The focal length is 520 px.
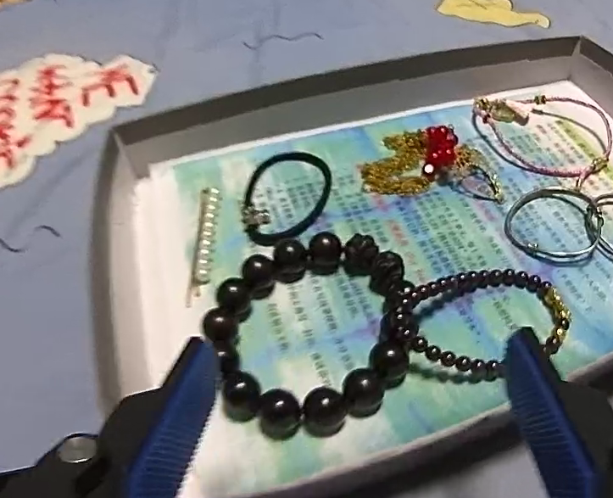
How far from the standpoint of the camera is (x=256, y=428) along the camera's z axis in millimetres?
174

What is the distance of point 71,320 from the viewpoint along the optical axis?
0.680ft

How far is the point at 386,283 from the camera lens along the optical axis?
0.675 ft

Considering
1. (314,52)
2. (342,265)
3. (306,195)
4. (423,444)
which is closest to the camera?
(423,444)

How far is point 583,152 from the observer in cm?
26.1

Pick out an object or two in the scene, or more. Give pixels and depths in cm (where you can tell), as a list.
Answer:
- tray (112, 244): 21.3 cm
- bead bracelets (312, 329)

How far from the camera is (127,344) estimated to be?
18.6 centimetres

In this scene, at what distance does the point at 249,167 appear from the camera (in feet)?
0.873

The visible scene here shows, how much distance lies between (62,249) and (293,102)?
0.141 m

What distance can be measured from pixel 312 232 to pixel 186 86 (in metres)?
0.155

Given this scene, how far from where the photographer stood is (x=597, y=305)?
0.196 m

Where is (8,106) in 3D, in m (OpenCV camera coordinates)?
(-0.212, -0.094, 0.314)

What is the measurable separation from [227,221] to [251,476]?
12.1cm

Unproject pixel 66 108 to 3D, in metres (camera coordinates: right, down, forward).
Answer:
(-0.159, -0.089, 0.308)

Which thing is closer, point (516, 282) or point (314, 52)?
point (516, 282)

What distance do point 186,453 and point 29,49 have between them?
0.407m

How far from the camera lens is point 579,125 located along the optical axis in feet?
0.905

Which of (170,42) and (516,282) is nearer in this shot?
(516,282)
